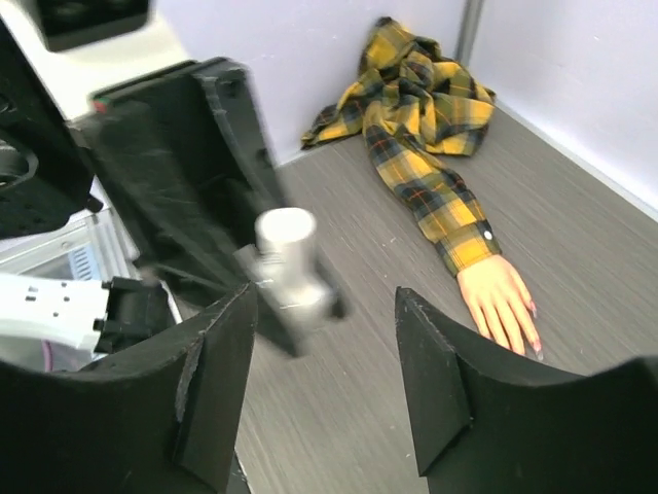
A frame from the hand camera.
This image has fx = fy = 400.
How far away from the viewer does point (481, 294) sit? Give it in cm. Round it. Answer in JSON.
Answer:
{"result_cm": 54}
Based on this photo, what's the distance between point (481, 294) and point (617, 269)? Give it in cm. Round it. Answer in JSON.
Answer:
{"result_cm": 22}
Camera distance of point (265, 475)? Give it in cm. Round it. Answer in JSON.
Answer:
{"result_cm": 45}
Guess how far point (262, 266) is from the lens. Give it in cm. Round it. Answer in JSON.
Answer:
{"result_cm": 16}
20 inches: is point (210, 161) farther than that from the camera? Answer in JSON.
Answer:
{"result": false}
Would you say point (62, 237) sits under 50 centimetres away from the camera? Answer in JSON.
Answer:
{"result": false}
